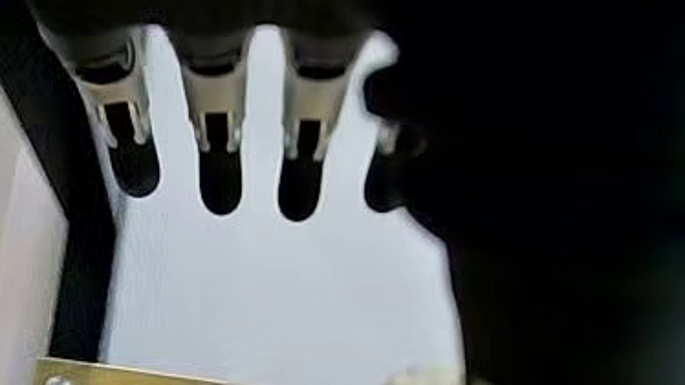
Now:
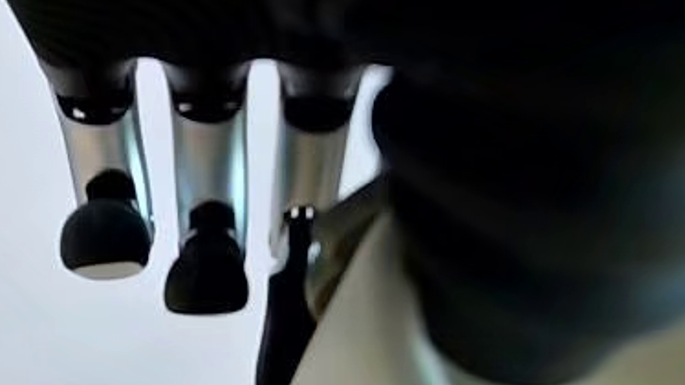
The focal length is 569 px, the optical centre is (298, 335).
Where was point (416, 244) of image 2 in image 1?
on the gripper
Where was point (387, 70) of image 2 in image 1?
on the gripper
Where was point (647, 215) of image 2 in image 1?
on the gripper
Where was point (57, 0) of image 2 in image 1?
on the gripper
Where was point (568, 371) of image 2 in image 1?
on the gripper
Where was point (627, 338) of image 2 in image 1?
on the gripper
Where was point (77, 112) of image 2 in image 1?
on the gripper
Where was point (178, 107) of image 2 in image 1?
on the gripper
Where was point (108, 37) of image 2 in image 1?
on the gripper
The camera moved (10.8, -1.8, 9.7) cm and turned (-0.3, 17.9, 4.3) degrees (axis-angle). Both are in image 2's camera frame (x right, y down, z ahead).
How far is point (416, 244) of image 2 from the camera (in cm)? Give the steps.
Match in image 1: it moves with the camera, so can't triangulate
Depth by eye ≈ 6.2 cm
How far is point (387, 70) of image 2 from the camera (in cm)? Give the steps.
Match in image 1: it moves with the camera, so can't triangulate
Depth by eye ≈ 5.2 cm
